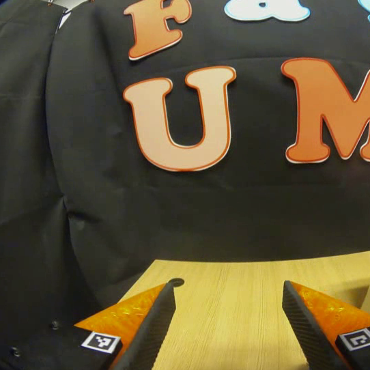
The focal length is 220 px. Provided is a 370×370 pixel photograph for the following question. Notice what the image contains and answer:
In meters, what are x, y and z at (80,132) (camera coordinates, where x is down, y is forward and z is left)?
(-0.178, 0.590, 0.322)

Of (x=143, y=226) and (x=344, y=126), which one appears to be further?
(x=143, y=226)

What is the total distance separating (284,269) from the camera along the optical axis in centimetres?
45.3

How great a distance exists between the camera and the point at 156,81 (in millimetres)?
497

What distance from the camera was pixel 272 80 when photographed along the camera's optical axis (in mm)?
409

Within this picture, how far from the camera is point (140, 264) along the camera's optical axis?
673 mm

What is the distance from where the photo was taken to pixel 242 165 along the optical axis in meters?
0.49

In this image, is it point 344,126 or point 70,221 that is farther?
point 70,221

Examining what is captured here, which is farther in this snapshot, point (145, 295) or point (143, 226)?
point (143, 226)

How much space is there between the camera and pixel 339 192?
432 mm

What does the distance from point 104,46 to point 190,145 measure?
0.50m

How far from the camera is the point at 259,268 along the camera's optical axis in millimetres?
485

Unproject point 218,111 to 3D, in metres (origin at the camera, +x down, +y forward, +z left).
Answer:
(-0.191, 0.470, -0.070)

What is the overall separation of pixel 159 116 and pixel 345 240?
61.9 cm

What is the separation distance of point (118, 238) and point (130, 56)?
0.61 metres

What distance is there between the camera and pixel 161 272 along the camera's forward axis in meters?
0.55

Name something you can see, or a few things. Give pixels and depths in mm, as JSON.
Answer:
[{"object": "wooden table", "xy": [226, 323], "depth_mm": 315}]

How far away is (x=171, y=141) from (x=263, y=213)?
1.005ft
